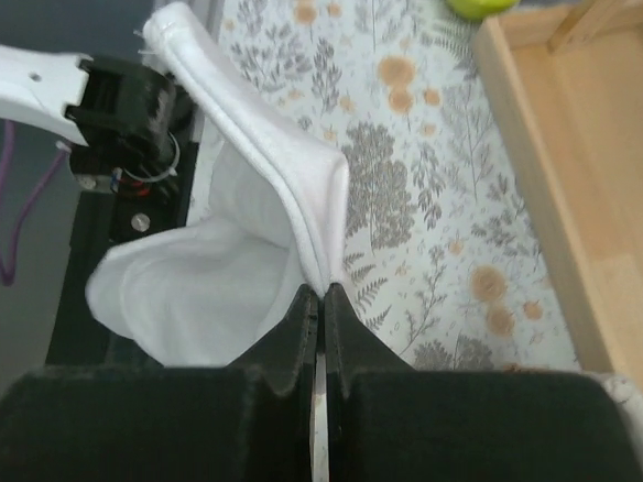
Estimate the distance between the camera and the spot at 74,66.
14 inches.

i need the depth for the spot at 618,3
18 inches.

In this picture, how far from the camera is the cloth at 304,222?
5 inches.

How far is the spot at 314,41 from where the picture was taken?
21 inches.

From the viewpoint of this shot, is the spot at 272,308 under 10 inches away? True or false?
True.

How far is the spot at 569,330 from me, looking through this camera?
18 inches.

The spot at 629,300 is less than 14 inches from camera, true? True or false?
False.

